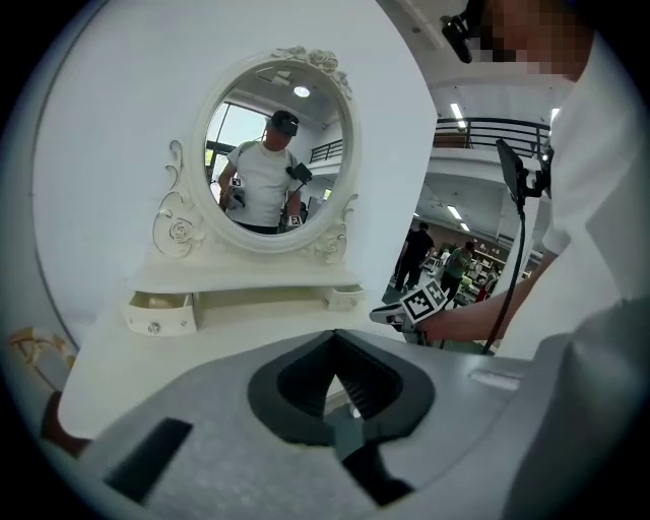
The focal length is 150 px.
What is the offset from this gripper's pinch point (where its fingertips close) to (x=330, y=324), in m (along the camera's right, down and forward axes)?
(0.000, 0.165, 0.376)

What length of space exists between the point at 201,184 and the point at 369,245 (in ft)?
2.500

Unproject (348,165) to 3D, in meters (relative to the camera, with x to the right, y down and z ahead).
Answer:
(0.079, -0.356, 0.525)

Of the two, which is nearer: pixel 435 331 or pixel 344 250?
pixel 435 331

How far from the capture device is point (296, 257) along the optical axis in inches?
22.63

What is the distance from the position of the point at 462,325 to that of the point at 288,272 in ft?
1.717

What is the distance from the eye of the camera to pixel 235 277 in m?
0.397

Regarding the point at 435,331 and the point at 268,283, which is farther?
the point at 268,283

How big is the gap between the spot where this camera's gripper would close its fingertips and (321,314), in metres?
0.436

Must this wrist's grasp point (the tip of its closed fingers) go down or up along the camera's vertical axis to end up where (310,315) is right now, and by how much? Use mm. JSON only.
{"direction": "down", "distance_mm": 138}

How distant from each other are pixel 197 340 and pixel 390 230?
100.2cm

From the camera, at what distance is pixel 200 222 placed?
13.74 inches

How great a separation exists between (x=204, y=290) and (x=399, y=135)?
1.059 m

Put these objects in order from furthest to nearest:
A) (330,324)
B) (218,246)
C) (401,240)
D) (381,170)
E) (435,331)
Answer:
(401,240) > (381,170) > (330,324) > (218,246) > (435,331)

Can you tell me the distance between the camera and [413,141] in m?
0.728

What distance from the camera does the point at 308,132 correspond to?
17.81 inches

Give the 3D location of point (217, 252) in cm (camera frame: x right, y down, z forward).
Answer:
(-33.5, -2.0, 40.8)

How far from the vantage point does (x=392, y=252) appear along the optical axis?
1.021 m

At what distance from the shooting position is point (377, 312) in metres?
0.403

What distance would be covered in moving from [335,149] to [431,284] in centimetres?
56.7

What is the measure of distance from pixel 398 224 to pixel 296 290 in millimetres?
764

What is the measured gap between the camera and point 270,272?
0.492m

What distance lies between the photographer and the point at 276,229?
1.663 ft

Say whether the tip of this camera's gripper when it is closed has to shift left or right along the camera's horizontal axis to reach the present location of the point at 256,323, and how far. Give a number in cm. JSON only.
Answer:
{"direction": "left", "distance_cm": 20.9}

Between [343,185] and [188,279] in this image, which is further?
[343,185]

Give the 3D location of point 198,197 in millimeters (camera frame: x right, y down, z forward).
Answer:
(-341, -162, 317)

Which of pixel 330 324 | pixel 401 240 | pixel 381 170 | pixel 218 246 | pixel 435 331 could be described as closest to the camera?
pixel 435 331
